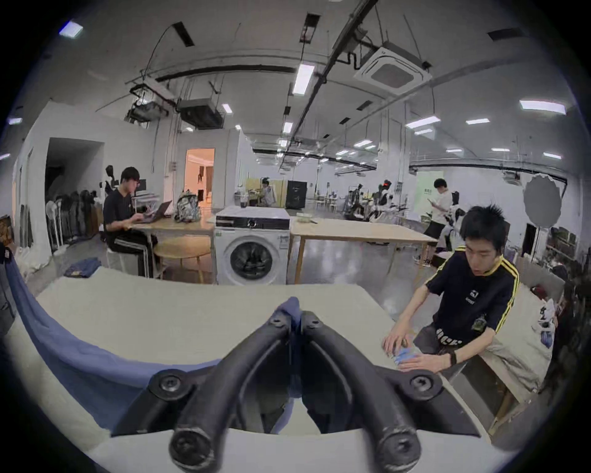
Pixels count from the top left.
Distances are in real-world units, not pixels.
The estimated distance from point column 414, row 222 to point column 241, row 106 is eight hundred forty-four centimetres.
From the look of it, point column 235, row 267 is one hundred forty centimetres from the camera.
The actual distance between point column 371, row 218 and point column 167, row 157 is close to six hundred sixty-two centimetres.
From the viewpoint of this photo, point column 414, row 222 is three hundred seventy centimetres away.
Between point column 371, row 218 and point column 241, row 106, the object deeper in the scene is point column 241, row 106.
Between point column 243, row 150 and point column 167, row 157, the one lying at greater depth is point column 243, row 150.
